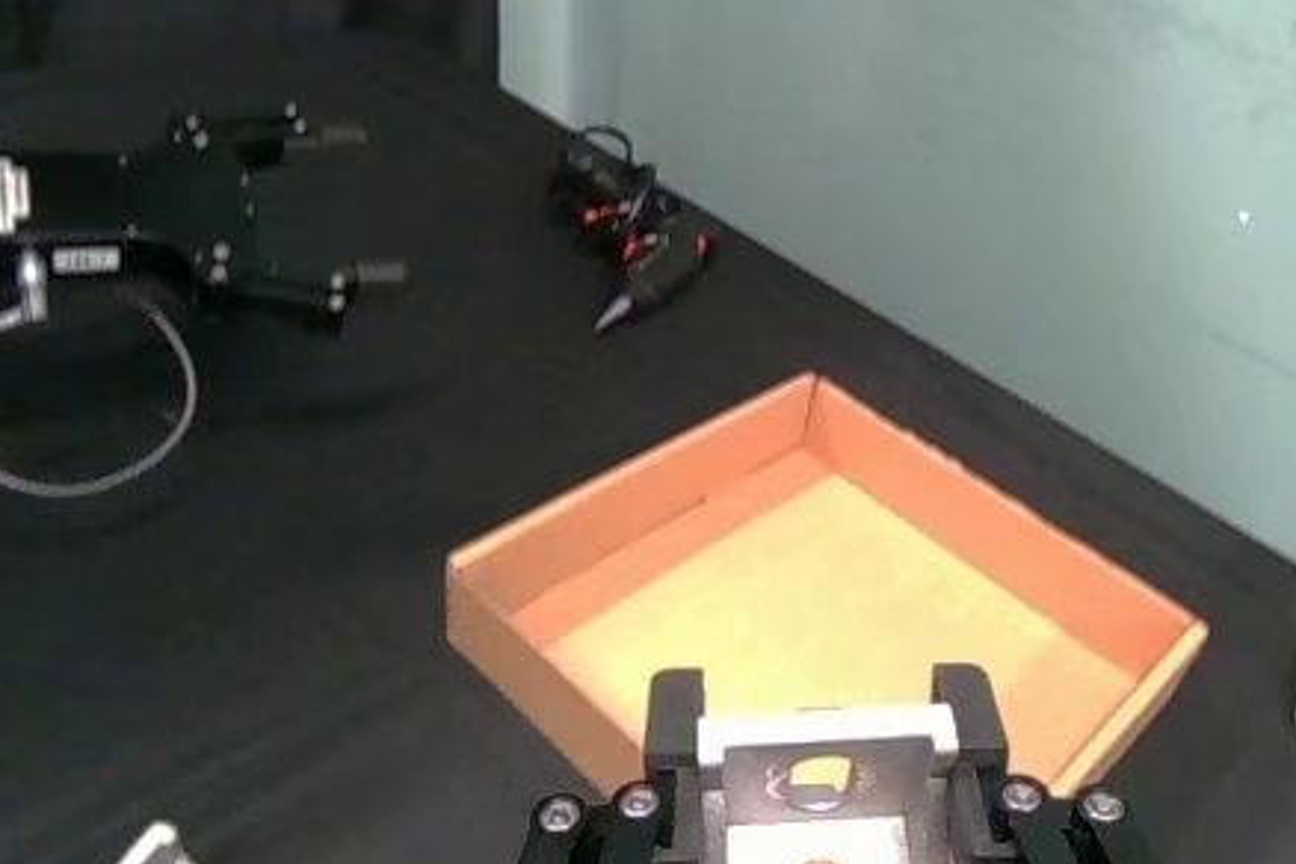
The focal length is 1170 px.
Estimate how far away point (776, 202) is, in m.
1.101
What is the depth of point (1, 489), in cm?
45.2
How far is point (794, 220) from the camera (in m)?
1.091
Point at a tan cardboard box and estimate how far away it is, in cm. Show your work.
Position in the image: (649, 537)
Edge pixels: (448, 582), (1149, 582)
Size in pixels = 1149 - 448 = 701 px
Physical size ≈ 26.6 cm
Depth = focal length * physical size / size in pixels = 1170 * 26.6 / 701 = 44.4 cm
